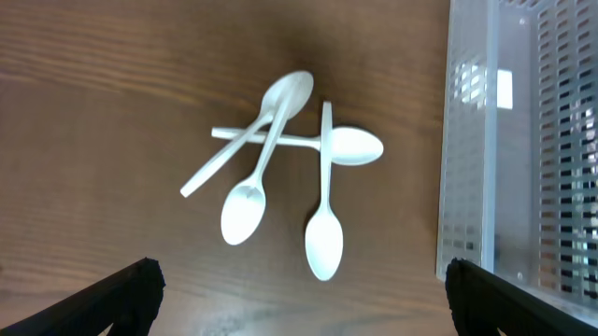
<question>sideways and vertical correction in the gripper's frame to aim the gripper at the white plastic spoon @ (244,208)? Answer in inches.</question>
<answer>left 2.0 in, down 3.3 in</answer>
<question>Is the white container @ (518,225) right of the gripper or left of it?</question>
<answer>right</answer>
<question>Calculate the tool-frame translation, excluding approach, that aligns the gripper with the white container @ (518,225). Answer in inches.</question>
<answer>right 9.0 in, down 4.7 in</answer>
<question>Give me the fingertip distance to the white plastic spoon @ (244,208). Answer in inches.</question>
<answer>about 7.5 in</answer>
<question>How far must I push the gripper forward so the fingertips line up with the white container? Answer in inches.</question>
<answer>about 7.4 in</answer>
